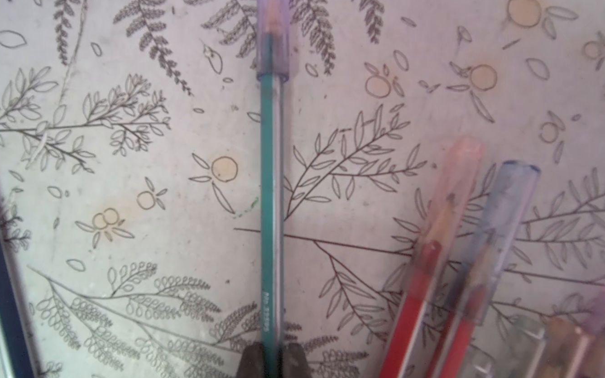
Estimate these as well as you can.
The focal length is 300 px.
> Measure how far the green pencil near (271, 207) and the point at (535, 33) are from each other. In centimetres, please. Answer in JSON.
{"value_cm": 10.2}
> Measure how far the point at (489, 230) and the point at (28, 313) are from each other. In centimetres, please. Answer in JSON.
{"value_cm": 15.3}
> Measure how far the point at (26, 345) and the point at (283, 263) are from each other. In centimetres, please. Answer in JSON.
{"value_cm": 8.7}
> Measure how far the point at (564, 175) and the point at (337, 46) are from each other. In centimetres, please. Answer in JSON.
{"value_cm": 8.3}
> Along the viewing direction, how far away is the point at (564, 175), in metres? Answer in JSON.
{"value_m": 0.108}
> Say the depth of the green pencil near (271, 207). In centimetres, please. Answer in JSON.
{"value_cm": 9.6}
